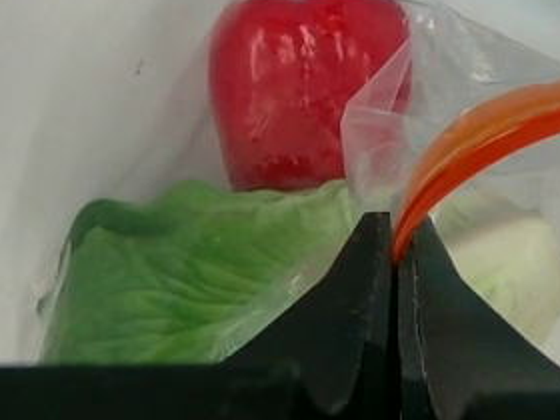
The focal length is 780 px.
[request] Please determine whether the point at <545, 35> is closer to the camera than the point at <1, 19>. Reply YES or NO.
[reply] NO
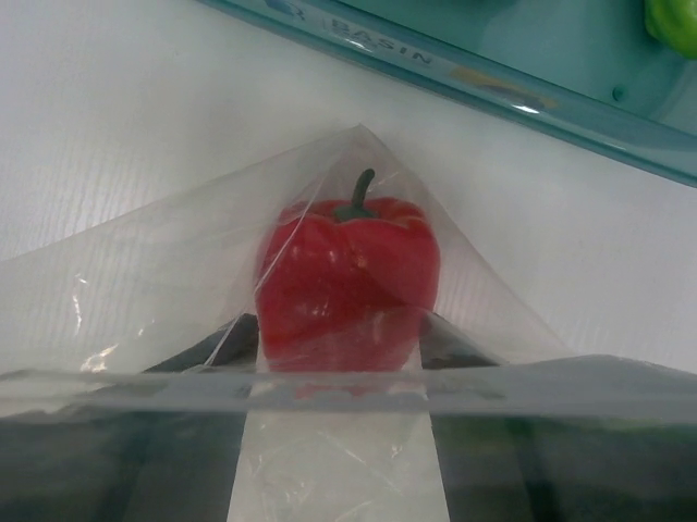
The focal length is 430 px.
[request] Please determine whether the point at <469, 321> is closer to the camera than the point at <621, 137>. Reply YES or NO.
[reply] NO
